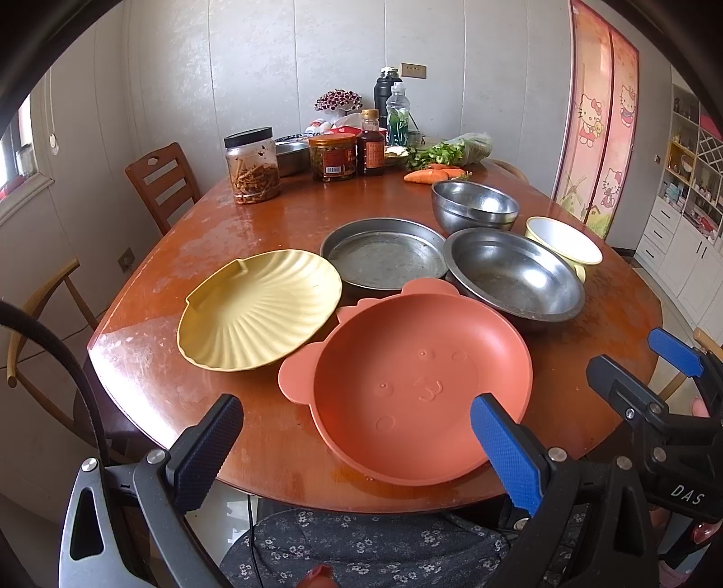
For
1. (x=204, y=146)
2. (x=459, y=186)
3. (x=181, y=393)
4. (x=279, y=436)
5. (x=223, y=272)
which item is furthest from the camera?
(x=204, y=146)

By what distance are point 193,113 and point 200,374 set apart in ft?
4.52

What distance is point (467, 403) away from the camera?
0.17m

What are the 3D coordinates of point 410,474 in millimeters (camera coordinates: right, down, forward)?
(27, 82, 125)

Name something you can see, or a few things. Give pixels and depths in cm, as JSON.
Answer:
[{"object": "bear plate", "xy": [420, 385], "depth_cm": 18.7}, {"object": "table", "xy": [271, 217], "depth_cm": 41.0}]

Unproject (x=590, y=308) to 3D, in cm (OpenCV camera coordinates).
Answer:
(27.3, -0.9, 24.3)

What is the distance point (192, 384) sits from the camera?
19.3cm

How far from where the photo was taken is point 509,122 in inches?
42.23

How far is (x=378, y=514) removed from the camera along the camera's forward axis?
13.2cm

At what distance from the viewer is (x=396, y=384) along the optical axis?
0.19m

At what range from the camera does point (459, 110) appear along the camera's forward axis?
1.04m

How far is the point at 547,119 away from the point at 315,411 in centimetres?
186.8

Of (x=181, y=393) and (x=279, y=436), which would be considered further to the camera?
(x=181, y=393)

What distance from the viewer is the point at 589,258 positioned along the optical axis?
266 millimetres

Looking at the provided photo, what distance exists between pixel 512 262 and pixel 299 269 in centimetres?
23.3

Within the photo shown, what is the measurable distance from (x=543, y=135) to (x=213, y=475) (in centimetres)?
190.7

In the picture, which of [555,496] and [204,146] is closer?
[555,496]

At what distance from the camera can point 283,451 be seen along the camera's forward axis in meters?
0.16
